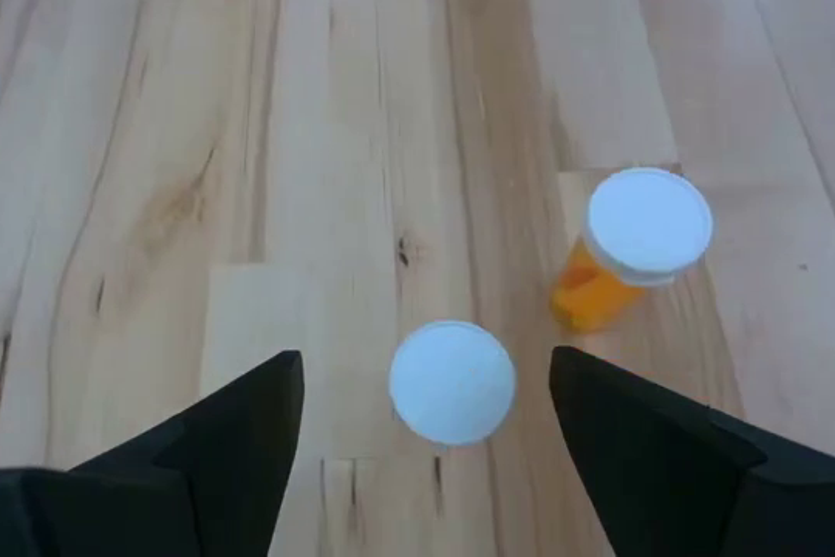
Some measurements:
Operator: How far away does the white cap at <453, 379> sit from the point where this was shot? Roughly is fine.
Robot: approximately 10 centimeters
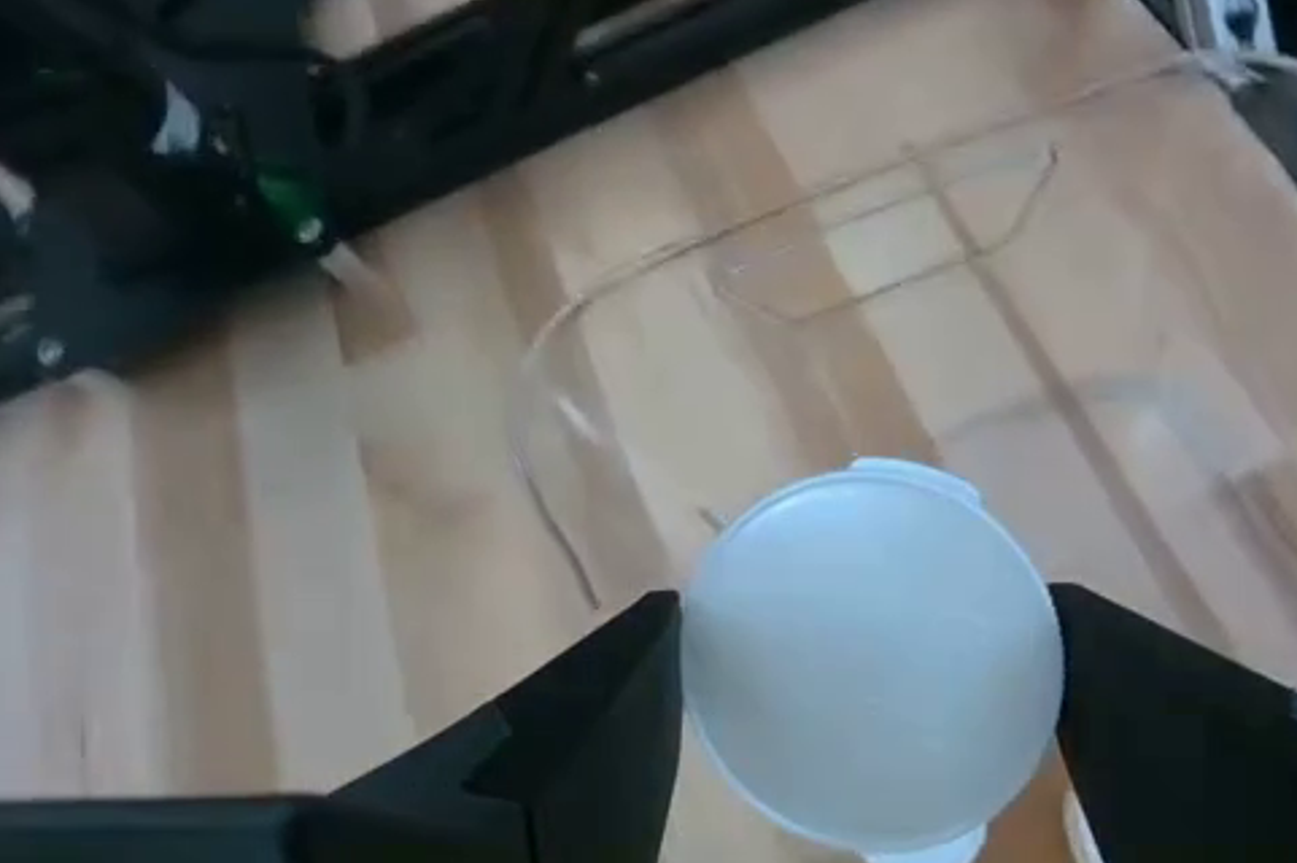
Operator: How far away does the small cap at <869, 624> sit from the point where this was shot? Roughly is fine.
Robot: approximately 10 centimeters
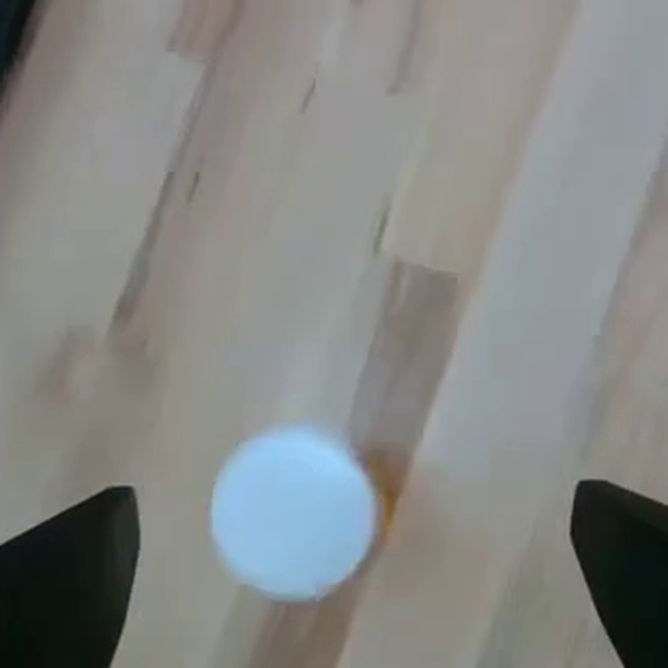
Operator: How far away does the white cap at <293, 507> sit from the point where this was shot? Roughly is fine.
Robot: approximately 19 centimeters
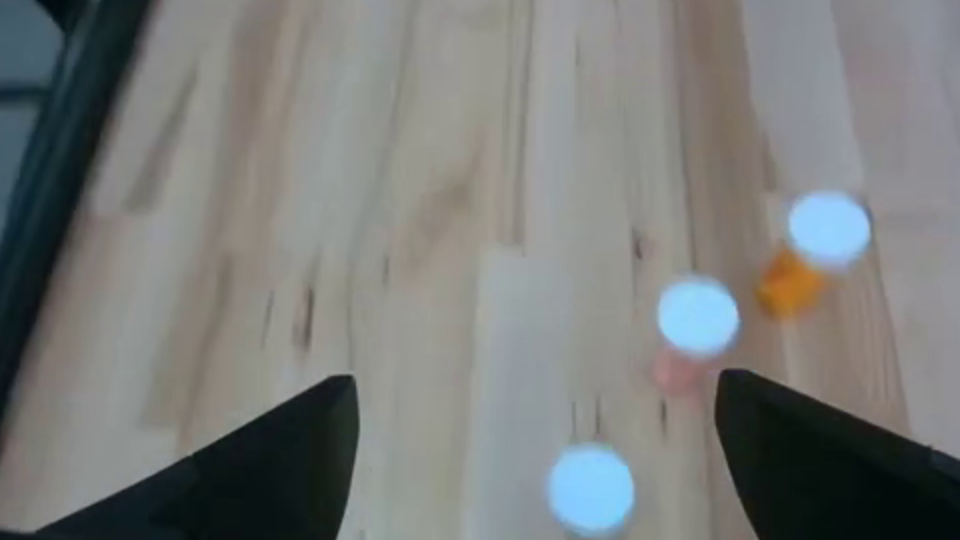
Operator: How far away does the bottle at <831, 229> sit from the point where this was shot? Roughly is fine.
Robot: approximately 22 centimeters
